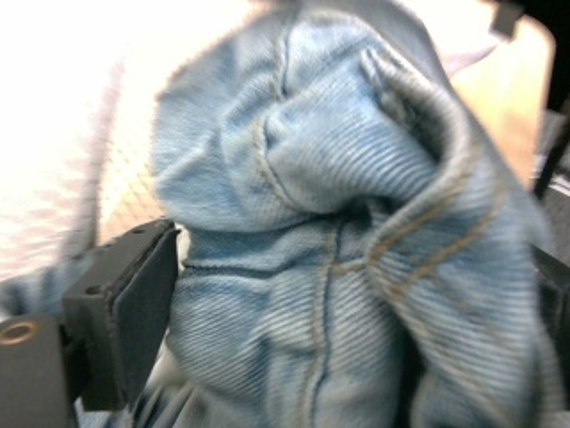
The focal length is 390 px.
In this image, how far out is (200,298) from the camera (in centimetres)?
8.9

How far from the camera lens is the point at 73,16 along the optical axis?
0.251 metres

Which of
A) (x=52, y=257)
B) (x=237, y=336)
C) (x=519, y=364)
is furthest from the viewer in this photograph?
(x=52, y=257)

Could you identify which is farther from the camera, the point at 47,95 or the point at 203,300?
the point at 47,95

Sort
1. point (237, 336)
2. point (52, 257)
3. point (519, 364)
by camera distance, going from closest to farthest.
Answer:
point (519, 364) → point (237, 336) → point (52, 257)

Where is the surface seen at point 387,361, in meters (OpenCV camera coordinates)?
(0.020, 0.029, 0.077)

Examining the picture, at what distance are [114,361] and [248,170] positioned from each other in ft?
0.146

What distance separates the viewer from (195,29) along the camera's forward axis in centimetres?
26.4

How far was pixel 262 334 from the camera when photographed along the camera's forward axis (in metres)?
0.083

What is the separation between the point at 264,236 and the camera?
8.7cm

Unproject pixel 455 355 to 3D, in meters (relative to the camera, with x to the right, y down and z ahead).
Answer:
(0.030, 0.025, 0.067)

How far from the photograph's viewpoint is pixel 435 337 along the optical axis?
0.225 ft

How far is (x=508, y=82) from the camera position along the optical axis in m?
0.285

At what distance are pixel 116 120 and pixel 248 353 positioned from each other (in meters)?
0.181

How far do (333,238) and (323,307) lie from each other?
0.015 meters

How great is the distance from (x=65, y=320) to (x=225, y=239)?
0.036m

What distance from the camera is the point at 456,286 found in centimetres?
6.8

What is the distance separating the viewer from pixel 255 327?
3.29 inches

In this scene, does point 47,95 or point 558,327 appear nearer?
point 558,327

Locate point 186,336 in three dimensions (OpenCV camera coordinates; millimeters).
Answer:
(-23, 28, 88)

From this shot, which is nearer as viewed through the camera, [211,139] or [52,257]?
[211,139]

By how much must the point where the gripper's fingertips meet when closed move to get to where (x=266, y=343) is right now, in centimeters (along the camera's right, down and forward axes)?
(-1.3, 2.0, -3.1)

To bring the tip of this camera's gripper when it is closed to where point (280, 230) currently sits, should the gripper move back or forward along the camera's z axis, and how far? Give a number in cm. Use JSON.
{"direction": "back", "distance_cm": 2.7}

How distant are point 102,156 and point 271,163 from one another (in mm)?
160

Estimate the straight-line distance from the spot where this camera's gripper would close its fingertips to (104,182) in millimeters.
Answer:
136

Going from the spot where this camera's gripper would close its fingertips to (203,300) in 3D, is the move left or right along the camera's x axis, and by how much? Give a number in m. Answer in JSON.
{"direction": "left", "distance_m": 0.028}
